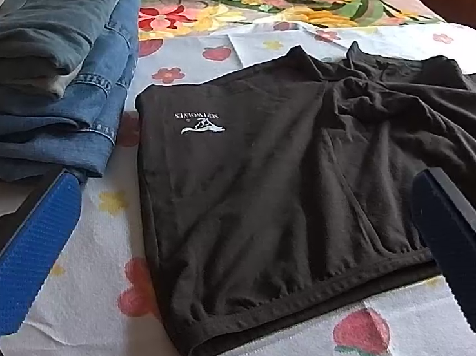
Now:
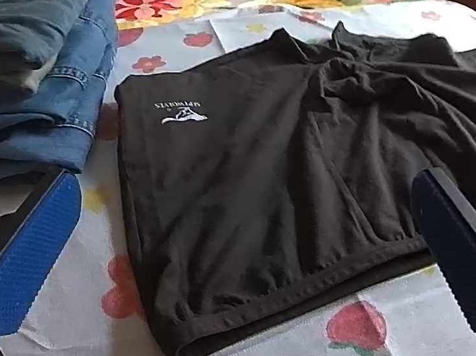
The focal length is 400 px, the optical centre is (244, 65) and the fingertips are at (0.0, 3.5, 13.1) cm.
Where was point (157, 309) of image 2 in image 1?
[173, 309]
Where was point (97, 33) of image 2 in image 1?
[121, 43]
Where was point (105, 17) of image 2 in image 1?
[129, 27]
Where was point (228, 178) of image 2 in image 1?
[244, 189]
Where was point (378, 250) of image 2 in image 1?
[385, 261]
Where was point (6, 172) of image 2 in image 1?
[27, 173]
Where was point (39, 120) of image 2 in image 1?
[64, 124]
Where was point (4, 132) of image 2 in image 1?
[28, 134]
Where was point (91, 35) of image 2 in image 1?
[116, 45]
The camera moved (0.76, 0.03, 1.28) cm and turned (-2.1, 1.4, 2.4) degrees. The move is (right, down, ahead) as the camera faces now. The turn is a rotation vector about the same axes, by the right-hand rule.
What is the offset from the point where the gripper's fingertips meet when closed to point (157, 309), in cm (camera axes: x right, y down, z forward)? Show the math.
Match in image 1: (173, 309)
Lens distortion: too large to triangulate
Depth: about 17.5 cm
Right of the camera: about -4.5 cm
Down from the camera: about 12.6 cm
Offset = (right, down, depth) - fingertips = (-4.5, 12.6, 17.5) - (0.0, 3.5, 13.1) = (-4.5, 9.1, 4.4) cm
Between the fingers? no
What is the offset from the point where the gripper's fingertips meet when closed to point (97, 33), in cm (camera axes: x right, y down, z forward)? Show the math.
Match in image 1: (121, 43)
Lens distortion: too large to triangulate
Depth: about 32.2 cm
Right of the camera: about -12.5 cm
Down from the camera: about -2.7 cm
Offset = (right, down, depth) - fingertips = (-12.5, -2.7, 32.2) - (0.0, 3.5, 13.1) = (-12.5, -6.2, 19.1) cm
Between the fingers? no
